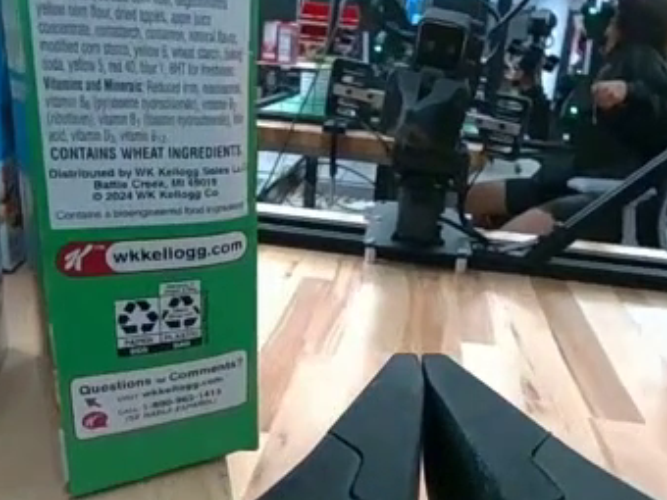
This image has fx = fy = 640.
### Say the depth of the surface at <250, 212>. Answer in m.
~0.144 metres

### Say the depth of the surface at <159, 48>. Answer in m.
~0.126 metres

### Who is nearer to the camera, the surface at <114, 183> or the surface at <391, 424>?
the surface at <391, 424>

